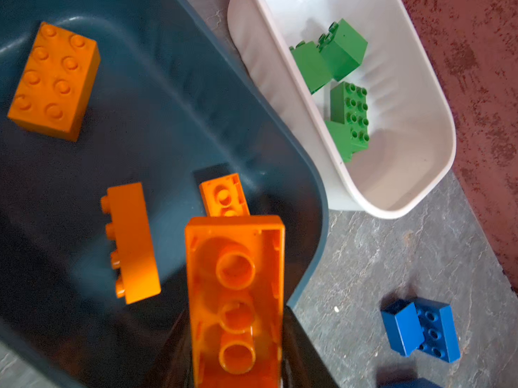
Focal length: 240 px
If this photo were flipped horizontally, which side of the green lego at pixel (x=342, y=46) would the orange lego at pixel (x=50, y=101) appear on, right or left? right
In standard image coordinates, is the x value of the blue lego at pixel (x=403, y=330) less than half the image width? no
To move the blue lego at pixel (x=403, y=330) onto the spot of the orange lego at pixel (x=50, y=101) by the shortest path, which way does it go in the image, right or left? left
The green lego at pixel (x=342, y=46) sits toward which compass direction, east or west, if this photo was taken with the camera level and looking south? west
